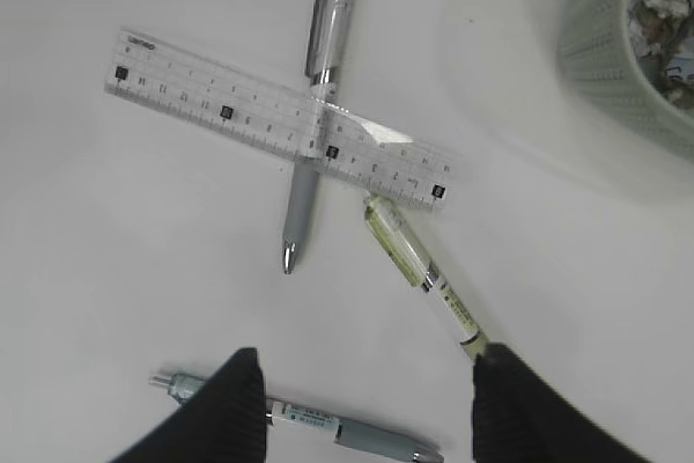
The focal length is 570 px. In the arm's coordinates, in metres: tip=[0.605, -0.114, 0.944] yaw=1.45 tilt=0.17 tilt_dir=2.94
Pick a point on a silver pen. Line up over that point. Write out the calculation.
Silver pen: at (332, 5)
Where the gripper would land: (356, 215)
Gap right in the picture ≈ -0.009 m
Gap up in the picture ≈ 0.091 m
Picture right, in the arm's axes = (cos(yaw), sin(yaw)) = (cos(1.45), sin(1.45)) = (0.121, 0.993)
Picture up, in the arm's axes = (-sin(yaw), cos(yaw)) = (-0.993, 0.121)
Move = gap right * picture right + gap up * picture up = -0.009 * (0.121, 0.993) + 0.091 * (-0.993, 0.121) = (-0.091, 0.002) m
Target = tip + move = (0.605, -0.114) + (-0.091, 0.002) = (0.514, -0.112) m
Distance to move = sqrt((-0.091)^2 + 0.002^2) = 0.091 m
Lined up before the move (within 0.02 m)? 0.091 >= 0.02, so no
